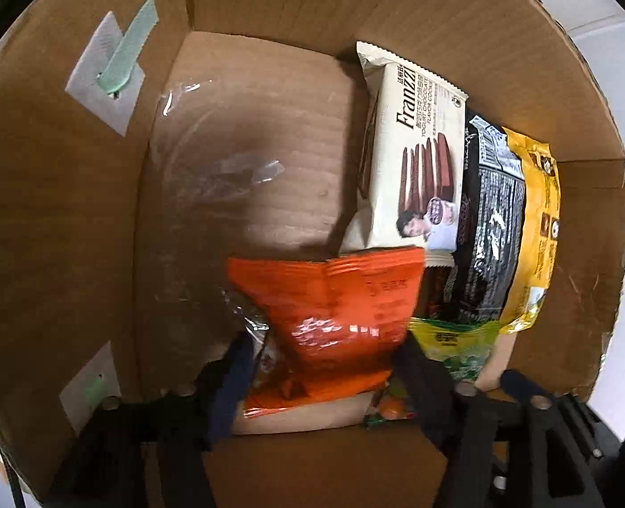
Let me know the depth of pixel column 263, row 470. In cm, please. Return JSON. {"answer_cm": 12.9}
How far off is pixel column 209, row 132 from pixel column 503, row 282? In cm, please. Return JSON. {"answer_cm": 18.2}
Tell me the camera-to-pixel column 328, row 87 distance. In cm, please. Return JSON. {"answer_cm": 12.0}
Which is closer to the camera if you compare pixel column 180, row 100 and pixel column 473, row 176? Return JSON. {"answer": "pixel column 180, row 100"}
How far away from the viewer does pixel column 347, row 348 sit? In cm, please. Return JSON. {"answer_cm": 9.9}
